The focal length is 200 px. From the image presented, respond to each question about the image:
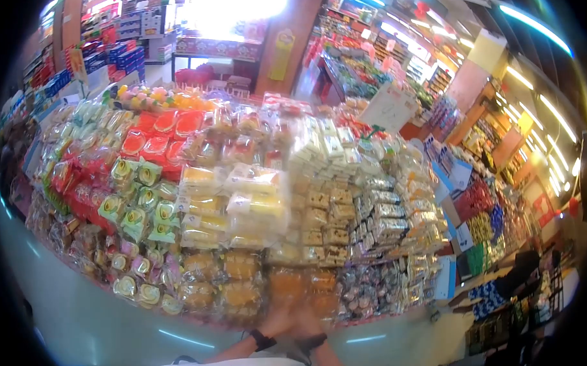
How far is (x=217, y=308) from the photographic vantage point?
1.618ft

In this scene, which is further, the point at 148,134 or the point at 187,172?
the point at 148,134

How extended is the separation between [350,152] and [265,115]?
2.426 feet

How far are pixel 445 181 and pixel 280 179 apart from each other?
0.980m

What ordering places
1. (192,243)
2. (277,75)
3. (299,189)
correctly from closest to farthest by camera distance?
(192,243), (299,189), (277,75)

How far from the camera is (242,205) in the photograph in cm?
48.0

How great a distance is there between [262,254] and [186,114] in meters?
0.608

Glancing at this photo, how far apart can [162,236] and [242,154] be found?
14.50 inches

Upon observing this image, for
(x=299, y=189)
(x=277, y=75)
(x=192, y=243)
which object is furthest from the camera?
(x=277, y=75)

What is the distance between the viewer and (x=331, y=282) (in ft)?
2.309

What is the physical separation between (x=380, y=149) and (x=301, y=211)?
44.1cm

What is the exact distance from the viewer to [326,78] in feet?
11.037

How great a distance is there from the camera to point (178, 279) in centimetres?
48.4

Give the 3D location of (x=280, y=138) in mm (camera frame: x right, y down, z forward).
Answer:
(-48, -162, 716)

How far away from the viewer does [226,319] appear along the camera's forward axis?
0.502m

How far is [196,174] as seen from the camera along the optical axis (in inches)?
20.88

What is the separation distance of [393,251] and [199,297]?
28.10 inches

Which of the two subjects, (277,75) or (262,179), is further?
(277,75)

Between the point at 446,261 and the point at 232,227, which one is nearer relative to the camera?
the point at 232,227

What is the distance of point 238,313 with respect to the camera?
50.2cm

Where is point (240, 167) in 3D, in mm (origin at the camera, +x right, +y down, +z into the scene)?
(-151, -43, 551)

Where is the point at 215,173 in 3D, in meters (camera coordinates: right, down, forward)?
(-0.234, -0.026, 0.561)

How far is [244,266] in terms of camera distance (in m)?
0.582
